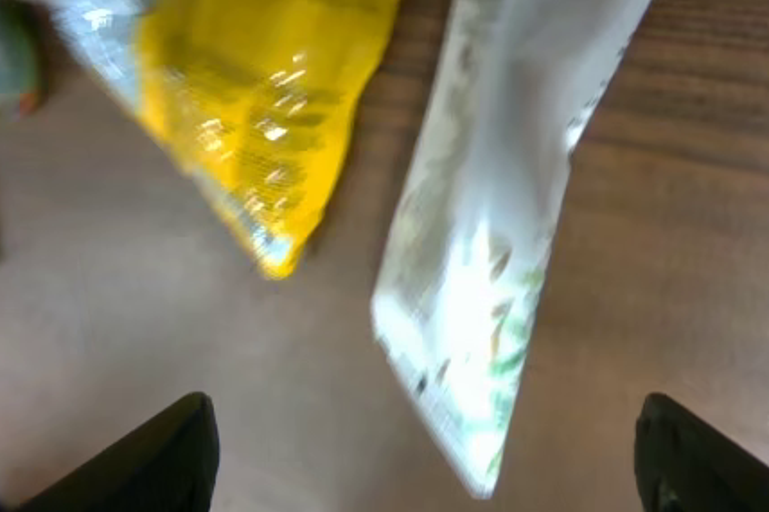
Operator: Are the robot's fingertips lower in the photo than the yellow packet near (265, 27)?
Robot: yes
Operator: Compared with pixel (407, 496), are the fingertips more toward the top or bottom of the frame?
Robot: top
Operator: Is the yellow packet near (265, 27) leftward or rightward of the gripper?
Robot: left
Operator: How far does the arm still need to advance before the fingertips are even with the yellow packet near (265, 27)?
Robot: about 3.9 in
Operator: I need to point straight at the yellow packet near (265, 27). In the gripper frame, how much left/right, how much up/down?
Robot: left: 1.7 in, up: 2.0 in
